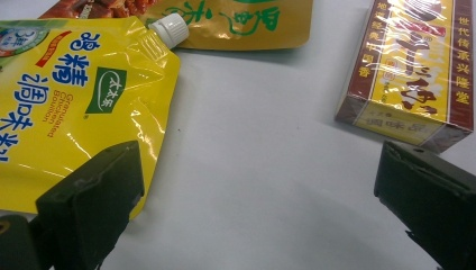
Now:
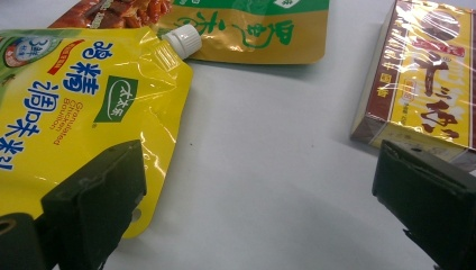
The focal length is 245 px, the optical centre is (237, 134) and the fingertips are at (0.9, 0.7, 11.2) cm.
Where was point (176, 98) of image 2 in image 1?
[165, 87]
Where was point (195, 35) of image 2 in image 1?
[182, 24]
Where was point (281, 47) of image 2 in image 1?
[267, 33]
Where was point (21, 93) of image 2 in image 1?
[11, 86]
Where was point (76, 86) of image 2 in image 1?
[65, 78]
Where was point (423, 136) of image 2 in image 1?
[403, 113]
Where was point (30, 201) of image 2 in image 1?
[27, 191]
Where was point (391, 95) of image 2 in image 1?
[372, 74]
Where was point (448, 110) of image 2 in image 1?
[427, 88]
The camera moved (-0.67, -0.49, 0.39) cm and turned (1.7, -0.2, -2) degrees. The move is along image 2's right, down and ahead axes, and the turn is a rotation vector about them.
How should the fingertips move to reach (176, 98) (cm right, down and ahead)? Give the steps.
Same point in image 1: (165, 87)
Lens distortion: small
With the camera's turn undone = (165, 87) rotated by (-1.7, 0.2, 2) degrees = (168, 92)
Disparity in x = 168 - 176 = -8 px, too small to triangulate
Estimated depth ≈ 15.8 cm
Right of the camera = (x - centre x) * depth / focal length = (176 - 237) * 15.8 / 245 = -3.9 cm
Down from the camera = (y - centre y) * depth / focal length = (98 - 134) * 15.8 / 245 = -2.3 cm
Offset = (right, down, depth) - fingertips = (-3.9, -2.3, 15.8) - (0.9, 0.7, 11.2) = (-4.8, -3.0, 4.6) cm
Would the fingertips close on that exact spot? no
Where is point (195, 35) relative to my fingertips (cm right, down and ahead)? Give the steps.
Same point in image 1: (182, 24)
Lens distortion: small
With the camera's turn undone = (182, 24) rotated by (-1.7, 0.2, 2) degrees = (187, 31)
Disparity in x = 187 - 195 = -8 px, too small to triangulate
Estimated depth ≈ 17.9 cm
Right of the camera = (x - centre x) * depth / focal length = (195 - 237) * 17.9 / 245 = -3.1 cm
Down from the camera = (y - centre y) * depth / focal length = (35 - 134) * 17.9 / 245 = -7.2 cm
Offset = (right, down, depth) - fingertips = (-3.1, -7.2, 17.9) - (0.9, 0.7, 11.2) = (-4.0, -7.9, 6.7) cm
Would the fingertips close on that exact spot? no
